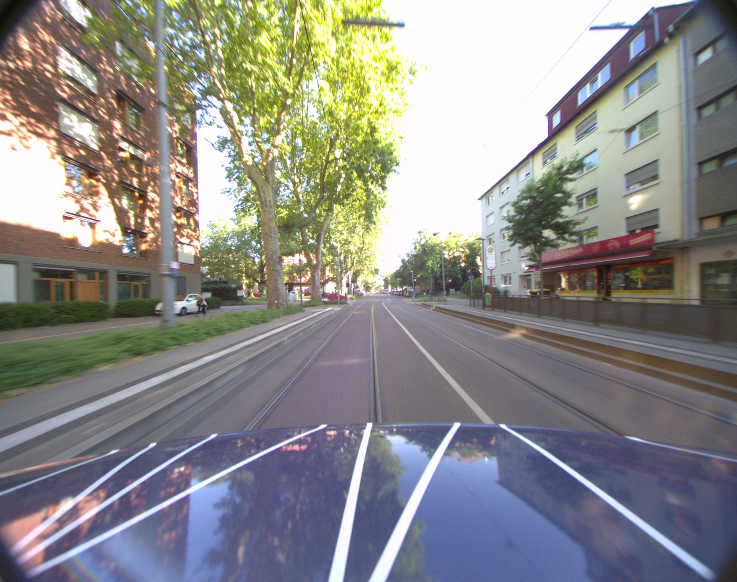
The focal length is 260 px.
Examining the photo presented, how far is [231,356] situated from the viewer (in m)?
5.59

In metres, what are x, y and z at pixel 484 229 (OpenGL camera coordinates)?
(16.37, 9.26, -37.08)

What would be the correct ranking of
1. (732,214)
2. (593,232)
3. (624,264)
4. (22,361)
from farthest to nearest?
(593,232) → (624,264) → (732,214) → (22,361)

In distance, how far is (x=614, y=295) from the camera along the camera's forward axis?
17501 millimetres

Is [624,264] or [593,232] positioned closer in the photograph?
[624,264]

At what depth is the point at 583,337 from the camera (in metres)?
7.11

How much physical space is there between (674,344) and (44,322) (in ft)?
73.6

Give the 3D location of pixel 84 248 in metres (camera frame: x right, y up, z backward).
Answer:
(-16.48, 2.62, -14.91)

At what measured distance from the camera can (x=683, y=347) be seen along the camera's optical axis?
5.79m

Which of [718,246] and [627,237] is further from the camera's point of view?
[627,237]

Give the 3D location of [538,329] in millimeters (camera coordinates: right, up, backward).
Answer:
(5500, -1159, -8441)

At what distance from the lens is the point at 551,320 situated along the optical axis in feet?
36.0

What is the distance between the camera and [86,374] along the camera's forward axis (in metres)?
4.28

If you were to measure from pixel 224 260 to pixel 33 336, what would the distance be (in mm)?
53024

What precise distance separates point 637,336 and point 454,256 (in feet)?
189

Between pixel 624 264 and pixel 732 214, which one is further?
pixel 624 264

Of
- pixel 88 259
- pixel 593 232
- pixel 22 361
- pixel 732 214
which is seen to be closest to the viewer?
pixel 22 361

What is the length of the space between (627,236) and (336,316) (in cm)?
1936

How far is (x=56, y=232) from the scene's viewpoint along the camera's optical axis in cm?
1359

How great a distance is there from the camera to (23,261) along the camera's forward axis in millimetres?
12263

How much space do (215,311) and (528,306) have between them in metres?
23.6

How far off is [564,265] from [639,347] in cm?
1774

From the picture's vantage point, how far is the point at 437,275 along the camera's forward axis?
49667mm
